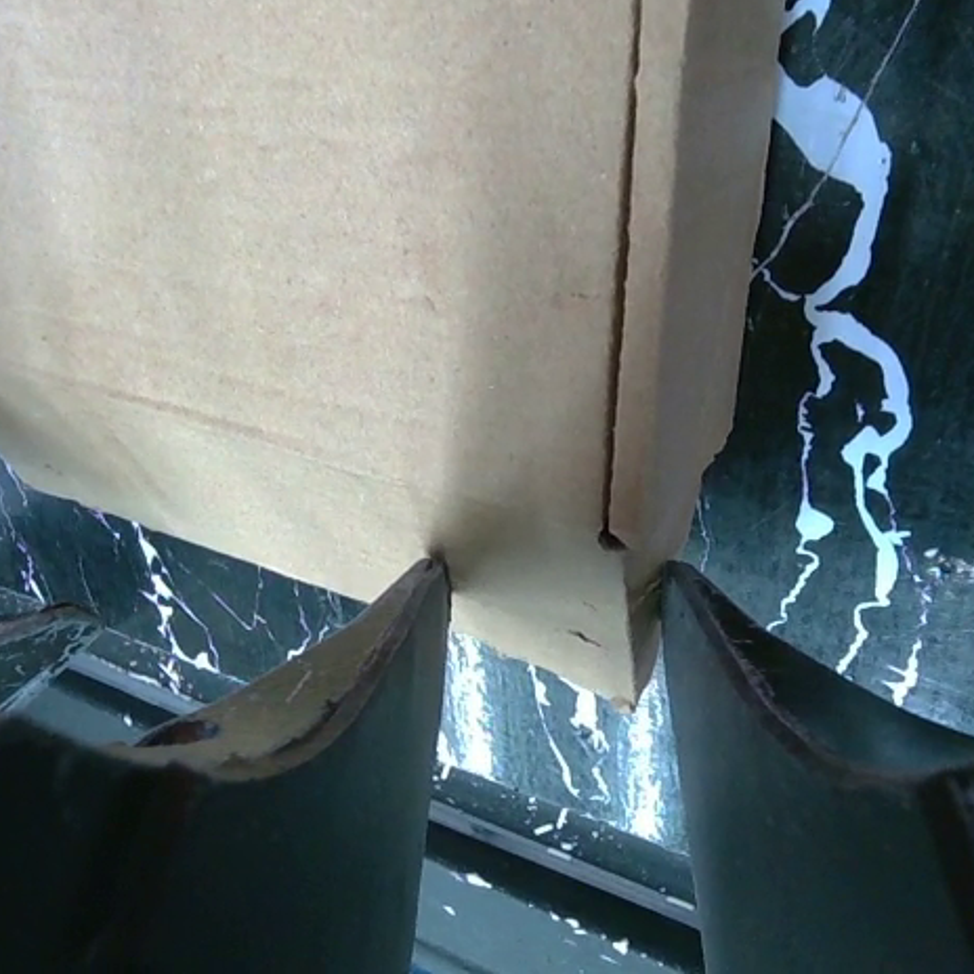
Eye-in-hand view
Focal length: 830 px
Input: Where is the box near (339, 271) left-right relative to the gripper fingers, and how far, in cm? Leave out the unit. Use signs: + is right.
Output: -3.2
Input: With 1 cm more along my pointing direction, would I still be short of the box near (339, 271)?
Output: Yes.
